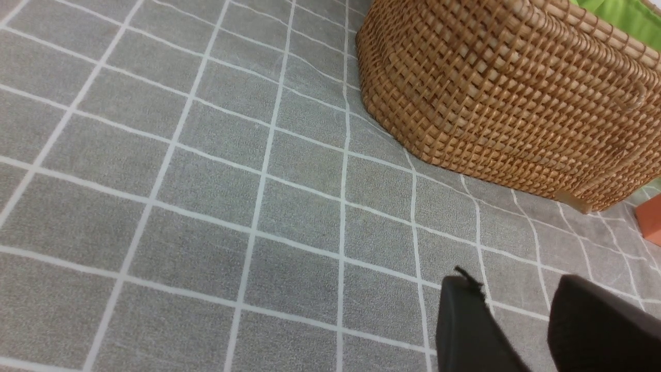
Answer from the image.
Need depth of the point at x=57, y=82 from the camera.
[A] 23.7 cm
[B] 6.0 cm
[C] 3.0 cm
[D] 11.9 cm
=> [A]
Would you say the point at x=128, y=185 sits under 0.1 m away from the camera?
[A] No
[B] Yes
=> [A]
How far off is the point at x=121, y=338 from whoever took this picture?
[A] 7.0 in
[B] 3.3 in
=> [A]
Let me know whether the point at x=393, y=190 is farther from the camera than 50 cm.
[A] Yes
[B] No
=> [B]
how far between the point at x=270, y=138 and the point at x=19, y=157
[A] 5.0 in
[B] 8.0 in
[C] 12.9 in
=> [A]
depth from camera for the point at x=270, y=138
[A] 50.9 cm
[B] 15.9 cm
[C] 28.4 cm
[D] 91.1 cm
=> [C]
